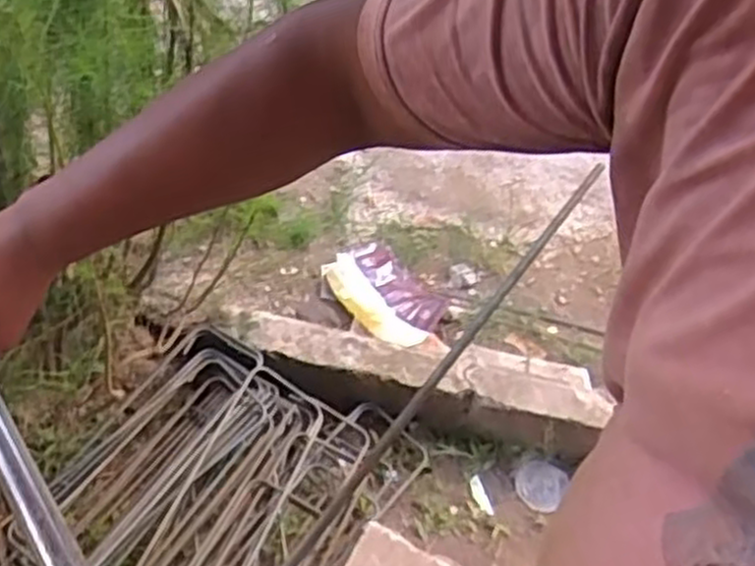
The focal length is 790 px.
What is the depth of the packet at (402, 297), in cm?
174.0
